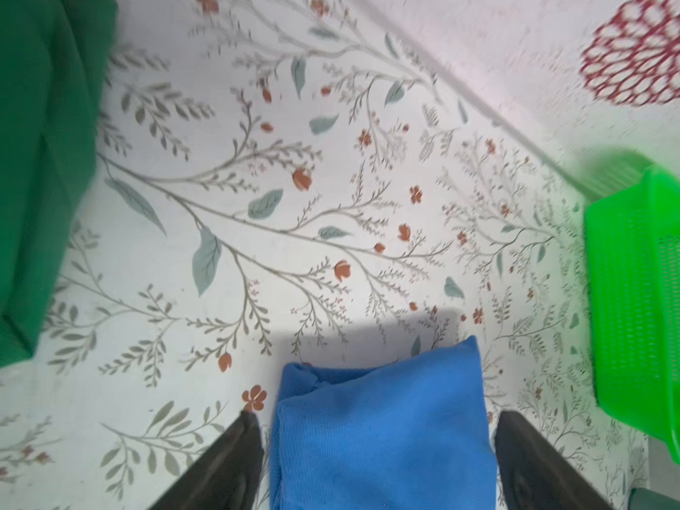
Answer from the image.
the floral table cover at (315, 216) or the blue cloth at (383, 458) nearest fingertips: The blue cloth
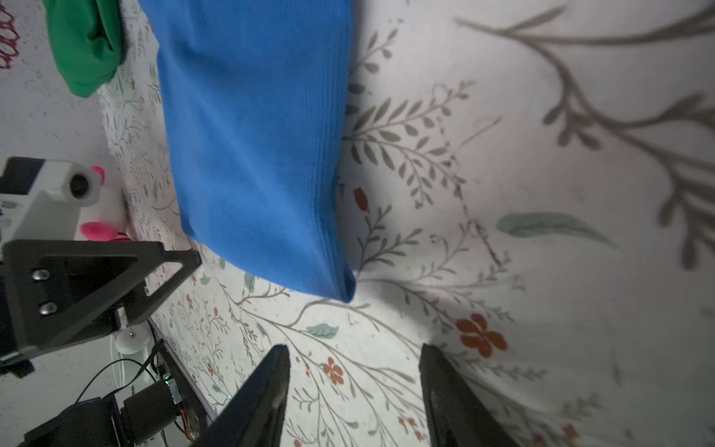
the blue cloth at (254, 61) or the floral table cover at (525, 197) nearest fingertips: The floral table cover
